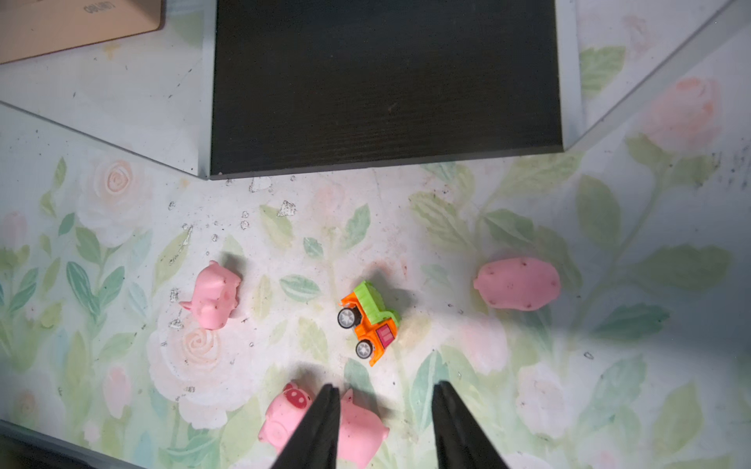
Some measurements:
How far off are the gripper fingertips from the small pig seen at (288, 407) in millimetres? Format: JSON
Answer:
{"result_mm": 120}
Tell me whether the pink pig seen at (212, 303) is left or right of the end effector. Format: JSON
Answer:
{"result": "left"}
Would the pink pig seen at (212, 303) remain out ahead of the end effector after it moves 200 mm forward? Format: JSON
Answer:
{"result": false}
